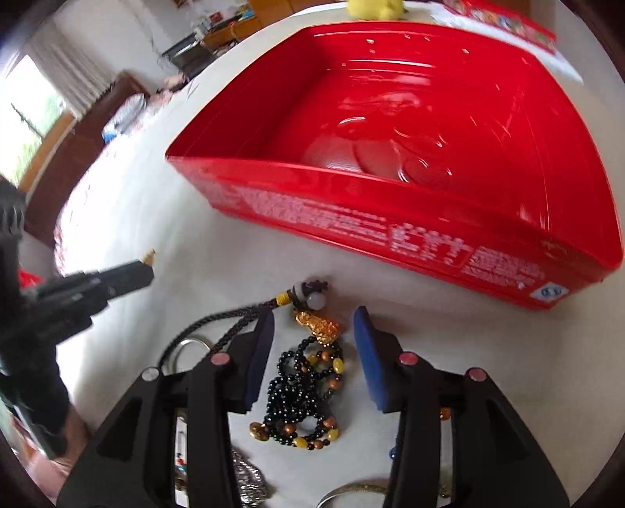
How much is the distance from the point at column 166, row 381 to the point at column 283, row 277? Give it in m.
0.09 meters
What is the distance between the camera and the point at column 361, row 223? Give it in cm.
10 centimeters
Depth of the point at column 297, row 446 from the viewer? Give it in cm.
10 centimeters
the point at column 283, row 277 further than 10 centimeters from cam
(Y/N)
Y
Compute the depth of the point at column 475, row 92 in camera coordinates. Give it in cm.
16 centimeters
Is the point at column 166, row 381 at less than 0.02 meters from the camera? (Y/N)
N
